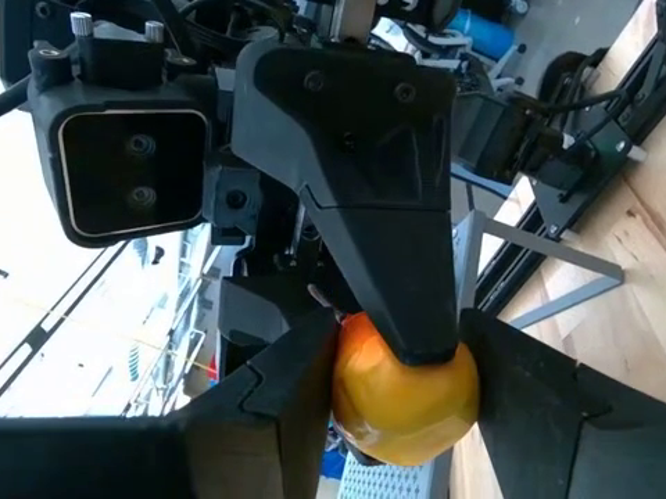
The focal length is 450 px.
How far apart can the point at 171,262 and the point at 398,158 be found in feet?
15.355

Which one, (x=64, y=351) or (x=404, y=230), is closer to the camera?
(x=404, y=230)

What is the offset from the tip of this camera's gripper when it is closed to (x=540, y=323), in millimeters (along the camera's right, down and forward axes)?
(216, 63, 380)

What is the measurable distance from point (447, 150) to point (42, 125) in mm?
113

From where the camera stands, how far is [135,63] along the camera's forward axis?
140 millimetres

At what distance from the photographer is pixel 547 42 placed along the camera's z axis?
2.854 meters

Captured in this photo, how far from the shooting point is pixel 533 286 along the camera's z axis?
527 millimetres

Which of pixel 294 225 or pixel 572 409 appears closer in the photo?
pixel 572 409

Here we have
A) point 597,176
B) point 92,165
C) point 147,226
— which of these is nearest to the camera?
point 92,165

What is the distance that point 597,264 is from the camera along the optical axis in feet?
1.243

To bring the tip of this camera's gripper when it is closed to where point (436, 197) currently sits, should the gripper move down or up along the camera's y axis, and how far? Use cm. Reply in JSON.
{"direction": "up", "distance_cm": 3.3}

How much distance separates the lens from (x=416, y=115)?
121 mm

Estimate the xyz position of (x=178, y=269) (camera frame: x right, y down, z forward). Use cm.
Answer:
(-153.9, 20.3, 458.3)

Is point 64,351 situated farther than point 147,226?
Yes

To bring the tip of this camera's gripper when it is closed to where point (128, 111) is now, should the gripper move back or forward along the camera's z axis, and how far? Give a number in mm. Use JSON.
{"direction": "forward", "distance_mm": 24}

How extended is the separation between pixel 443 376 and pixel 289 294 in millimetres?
76

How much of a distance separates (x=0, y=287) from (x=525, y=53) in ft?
13.647

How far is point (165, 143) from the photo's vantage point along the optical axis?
145 millimetres

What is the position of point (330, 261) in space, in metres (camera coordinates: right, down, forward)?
(0.000, 0.004, 0.168)

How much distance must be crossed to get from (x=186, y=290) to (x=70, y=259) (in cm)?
111.3

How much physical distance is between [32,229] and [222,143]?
4013mm

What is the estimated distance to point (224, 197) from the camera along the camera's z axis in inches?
6.17

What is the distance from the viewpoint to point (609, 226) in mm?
426

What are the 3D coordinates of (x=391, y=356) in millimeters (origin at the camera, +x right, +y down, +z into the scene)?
(12, 21, 88)

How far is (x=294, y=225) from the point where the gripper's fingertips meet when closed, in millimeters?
71

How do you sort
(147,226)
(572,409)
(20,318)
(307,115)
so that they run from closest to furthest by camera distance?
(572,409)
(307,115)
(147,226)
(20,318)

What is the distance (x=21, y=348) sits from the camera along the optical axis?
282.8cm
